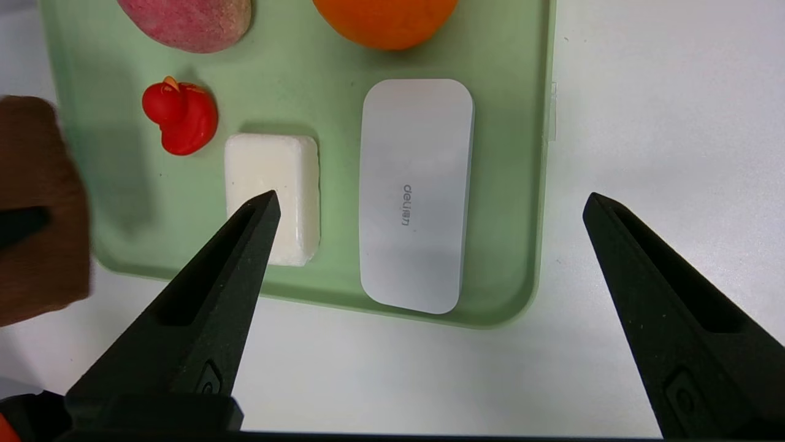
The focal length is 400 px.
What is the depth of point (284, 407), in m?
0.32
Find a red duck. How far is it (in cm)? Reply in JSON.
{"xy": [178, 105], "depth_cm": 26.1}
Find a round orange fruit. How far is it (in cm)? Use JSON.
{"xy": [388, 25], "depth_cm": 17.7}
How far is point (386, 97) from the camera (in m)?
0.22
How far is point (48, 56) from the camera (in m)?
0.33
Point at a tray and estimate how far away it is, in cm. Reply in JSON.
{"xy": [290, 80], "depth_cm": 26.5}
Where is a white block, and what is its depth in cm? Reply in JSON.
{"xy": [271, 161], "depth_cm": 24.9}
